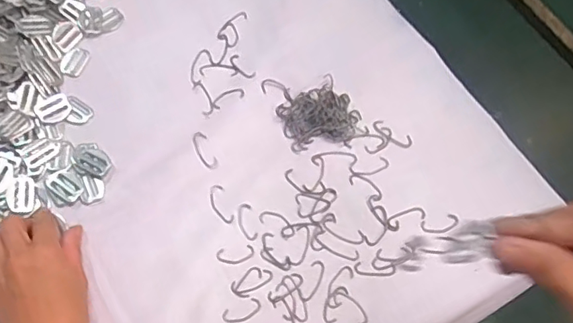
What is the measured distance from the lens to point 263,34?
550mm

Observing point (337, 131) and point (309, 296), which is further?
point (337, 131)

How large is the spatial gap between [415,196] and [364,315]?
119 mm

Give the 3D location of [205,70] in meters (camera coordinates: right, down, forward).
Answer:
(-0.081, -0.090, 0.526)

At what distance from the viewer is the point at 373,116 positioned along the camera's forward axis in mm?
517

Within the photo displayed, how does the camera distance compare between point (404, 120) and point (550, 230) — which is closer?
point (550, 230)

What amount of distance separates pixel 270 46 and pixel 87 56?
7.31 inches

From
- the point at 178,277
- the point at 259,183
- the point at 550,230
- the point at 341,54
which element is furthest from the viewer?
the point at 341,54

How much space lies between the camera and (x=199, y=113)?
50.3 centimetres

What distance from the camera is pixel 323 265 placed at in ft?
1.48

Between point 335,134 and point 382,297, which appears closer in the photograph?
point 382,297

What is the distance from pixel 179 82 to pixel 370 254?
0.805 ft

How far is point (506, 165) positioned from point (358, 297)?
0.19 metres

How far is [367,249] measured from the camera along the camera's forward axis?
1.509 ft

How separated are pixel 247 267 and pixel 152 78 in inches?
8.46

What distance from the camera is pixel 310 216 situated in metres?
0.47

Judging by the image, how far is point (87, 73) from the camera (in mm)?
514

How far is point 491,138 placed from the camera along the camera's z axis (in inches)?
20.66

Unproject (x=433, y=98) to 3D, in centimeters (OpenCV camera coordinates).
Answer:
(14.0, -6.0, 53.9)

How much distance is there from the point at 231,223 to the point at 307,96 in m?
0.14

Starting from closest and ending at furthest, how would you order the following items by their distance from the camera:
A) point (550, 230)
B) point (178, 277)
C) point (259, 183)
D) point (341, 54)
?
1. point (550, 230)
2. point (178, 277)
3. point (259, 183)
4. point (341, 54)

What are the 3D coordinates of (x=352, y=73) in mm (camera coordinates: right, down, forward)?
(62, -84, 528)

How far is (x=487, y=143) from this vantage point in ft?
1.72
